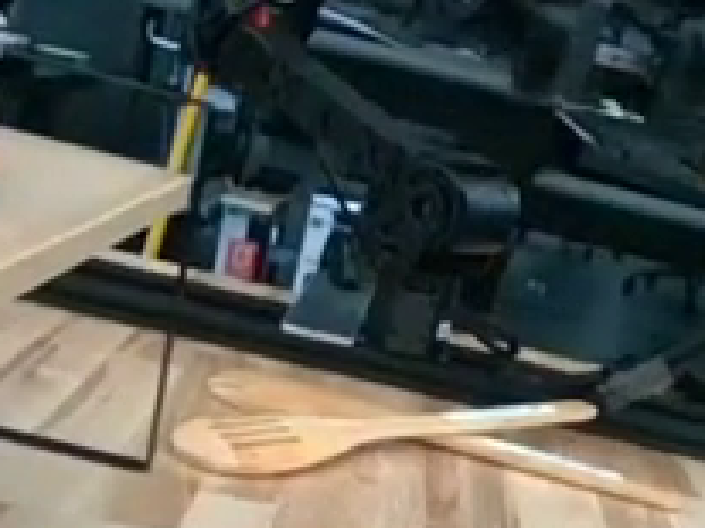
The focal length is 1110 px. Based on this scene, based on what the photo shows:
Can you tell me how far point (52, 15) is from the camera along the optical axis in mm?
2734

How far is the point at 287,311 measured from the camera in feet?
2.643

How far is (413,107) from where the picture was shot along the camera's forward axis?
1.071 metres

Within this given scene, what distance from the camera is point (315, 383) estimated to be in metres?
0.728

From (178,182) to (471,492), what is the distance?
0.793 ft

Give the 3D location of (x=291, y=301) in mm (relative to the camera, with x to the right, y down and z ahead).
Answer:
(-43, 29, 831)

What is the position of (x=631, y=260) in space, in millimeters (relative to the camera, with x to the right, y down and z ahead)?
(293, -4, 1135)

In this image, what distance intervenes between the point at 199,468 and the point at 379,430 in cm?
12.4

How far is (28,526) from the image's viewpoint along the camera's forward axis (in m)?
0.478

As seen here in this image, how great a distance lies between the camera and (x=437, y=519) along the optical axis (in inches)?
22.25

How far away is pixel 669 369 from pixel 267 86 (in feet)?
1.192

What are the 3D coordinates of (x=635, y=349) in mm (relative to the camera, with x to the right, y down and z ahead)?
(210, 63, 798)

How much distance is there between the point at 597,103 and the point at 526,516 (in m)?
0.230

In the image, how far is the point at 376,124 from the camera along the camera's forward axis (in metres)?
0.790

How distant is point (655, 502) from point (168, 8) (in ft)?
2.566

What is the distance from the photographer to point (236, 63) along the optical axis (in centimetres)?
87.2

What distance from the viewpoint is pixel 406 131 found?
0.794 meters
